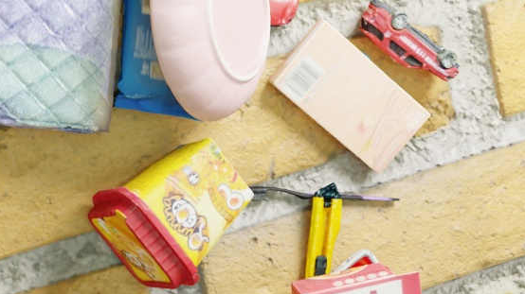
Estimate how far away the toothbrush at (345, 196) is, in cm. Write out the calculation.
Opposite edges: (251, 191), (399, 199)
Actual size parallel to the image plane ≈ 15.8 cm
Apparent size = √((399 - 251)² + (199 - 191)²) = 148 px
Focal length ≈ 870 px
Distance = focal length · actual size / apparent size = 870 · 15.8 / 148 = 92.9 cm
